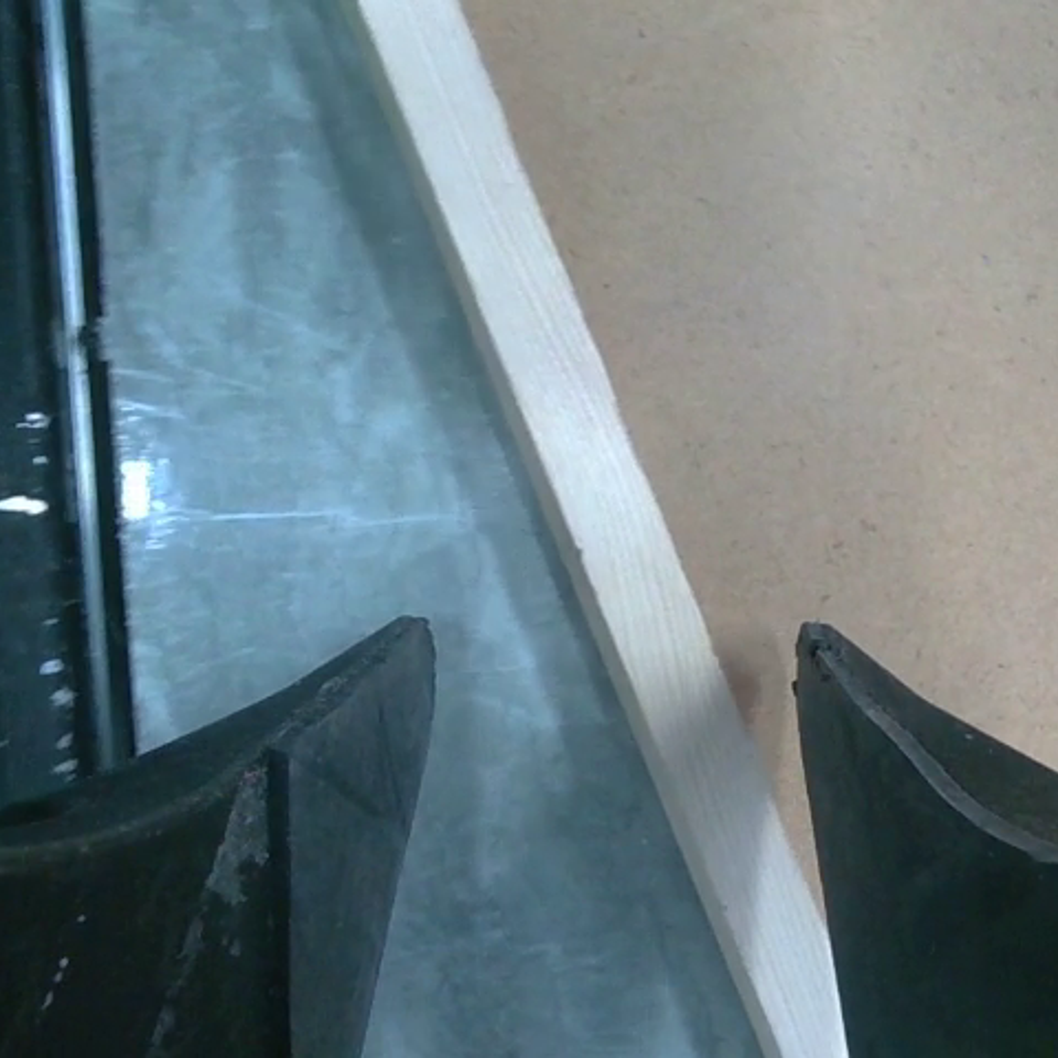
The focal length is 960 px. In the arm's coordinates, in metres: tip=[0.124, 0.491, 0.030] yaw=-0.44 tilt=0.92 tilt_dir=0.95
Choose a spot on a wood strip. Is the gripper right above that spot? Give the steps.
Wood strip: pixel (439, 93)
Spot straight below the gripper: (610, 644)
Offset right in the image ≈ -0.026 m
Offset up in the image ≈ 0.084 m
Image right, in the arm's axes = (cos(yaw), sin(yaw)) = (cos(-0.44), sin(-0.44)) = (0.905, -0.426)
Image up, in the arm's axes = (-sin(yaw), cos(yaw)) = (0.426, 0.905)
Move = offset right × image right + offset up × image up = -0.026 × (0.905, -0.426) + 0.084 × (0.426, 0.905) = (0.012, 0.087) m
Target = tip + move = (0.124, 0.491) + (0.012, 0.087) = (0.136, 0.578) m
Distance to move = √(0.012² + 0.087²) = 0.088 m
Lined up (within 0.02 m)? 0.088 ≥ 0.02, so no
